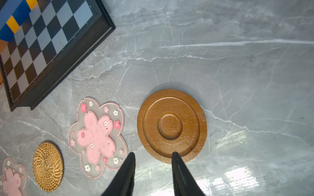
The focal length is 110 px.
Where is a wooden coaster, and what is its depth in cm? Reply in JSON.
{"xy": [172, 125], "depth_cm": 17.7}
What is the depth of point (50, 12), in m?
0.233
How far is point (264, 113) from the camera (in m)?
0.144
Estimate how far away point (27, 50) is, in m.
0.255
